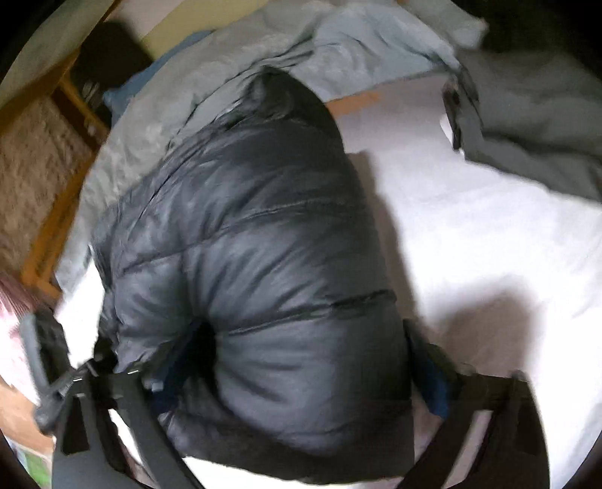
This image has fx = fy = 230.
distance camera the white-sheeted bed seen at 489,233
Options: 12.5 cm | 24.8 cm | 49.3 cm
12.5 cm
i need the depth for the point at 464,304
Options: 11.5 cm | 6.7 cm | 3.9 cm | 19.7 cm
11.5 cm
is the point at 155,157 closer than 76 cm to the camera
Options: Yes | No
Yes
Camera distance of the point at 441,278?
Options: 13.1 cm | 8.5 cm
13.1 cm
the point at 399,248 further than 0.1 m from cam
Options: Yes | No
Yes
